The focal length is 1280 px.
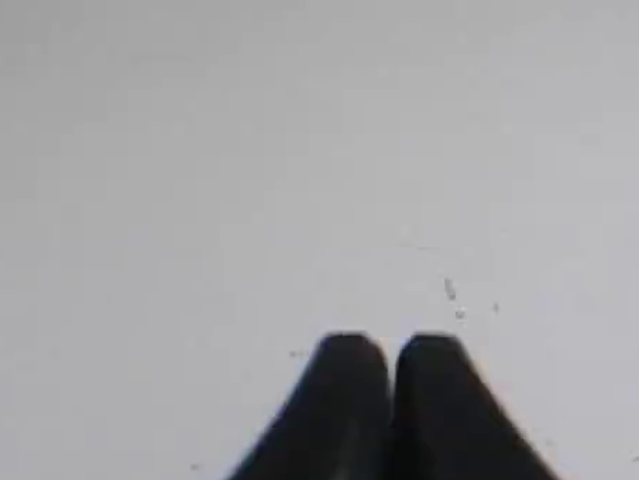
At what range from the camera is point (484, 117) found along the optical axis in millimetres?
502

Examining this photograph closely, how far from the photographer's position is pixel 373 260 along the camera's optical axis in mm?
437

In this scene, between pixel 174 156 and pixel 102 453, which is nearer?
pixel 102 453

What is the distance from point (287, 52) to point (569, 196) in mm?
151

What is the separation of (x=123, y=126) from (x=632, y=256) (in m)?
0.205

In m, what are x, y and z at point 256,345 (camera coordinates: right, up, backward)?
(-0.020, -0.033, -0.408)

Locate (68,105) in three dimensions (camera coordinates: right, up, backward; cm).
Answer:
(-10.2, 5.5, -52.3)

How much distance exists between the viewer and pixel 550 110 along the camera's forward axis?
0.503m

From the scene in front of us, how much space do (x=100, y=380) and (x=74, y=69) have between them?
18.9 cm

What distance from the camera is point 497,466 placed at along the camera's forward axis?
91mm

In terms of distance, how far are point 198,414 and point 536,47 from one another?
24.3 centimetres

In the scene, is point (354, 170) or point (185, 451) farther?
point (354, 170)

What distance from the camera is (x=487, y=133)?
0.493m

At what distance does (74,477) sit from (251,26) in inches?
10.15

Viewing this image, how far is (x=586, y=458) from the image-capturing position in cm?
36.5

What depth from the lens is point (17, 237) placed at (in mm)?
456

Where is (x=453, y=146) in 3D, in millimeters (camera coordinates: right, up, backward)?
(51, 36, -487)

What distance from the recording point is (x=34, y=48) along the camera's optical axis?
0.560m

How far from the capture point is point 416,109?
20.06 inches

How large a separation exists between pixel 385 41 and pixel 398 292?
16.4 cm
